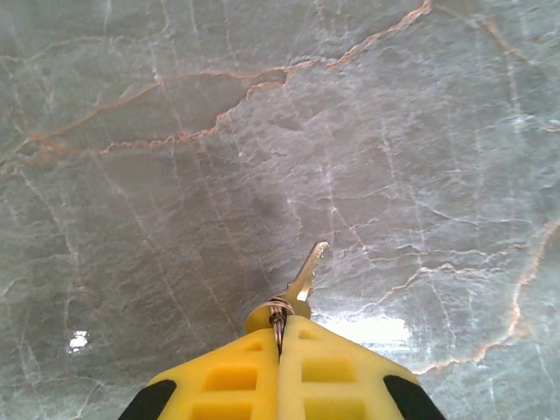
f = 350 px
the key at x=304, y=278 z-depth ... 0.109 meters
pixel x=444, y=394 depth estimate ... 0.125 meters
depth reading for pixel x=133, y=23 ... 0.094 meters
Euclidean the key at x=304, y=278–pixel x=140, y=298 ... 0.050 meters
